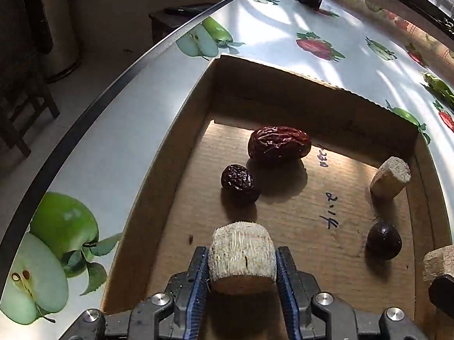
To head to the dark round fruit seen at (x=384, y=240), should the large red date seen at (x=279, y=143) move down or up in the image? Answer in JSON.

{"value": "down"}

If the robot picked up the cardboard tray seen at (x=435, y=197), would it need to carry it left or right to reach the small dark date seen at (x=240, y=179)? Answer in JSON.

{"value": "left"}

Judging by depth from the camera, is the cardboard tray seen at (x=435, y=197) farther or closer than the beige sugarcane chunk? Answer in JSON.

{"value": "farther"}

In this image, would the small dark date seen at (x=240, y=179) be right or left of the dark round fruit seen at (x=384, y=240)? Answer in JSON.

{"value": "left"}

Going from the large red date seen at (x=279, y=143) to the cardboard tray seen at (x=435, y=197), what are the camera-frame left/right, up/down and forward/back distances? (in inches) Count right and down and forward as positive. Answer in JSON.

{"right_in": 5.4, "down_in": 1.4, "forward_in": 0.1}

In image coordinates, is the dark round fruit seen at (x=384, y=240) located right or left of the beige sugarcane chunk? Answer in JSON.

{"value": "right"}

if the fingers only open to 3 inches, is the beige sugarcane chunk too wide for them? Answer in JSON.

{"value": false}

When the beige sugarcane chunk is moved to the small dark date seen at (x=240, y=179), is the motion up or down in the image? Answer in JSON.

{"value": "up"}

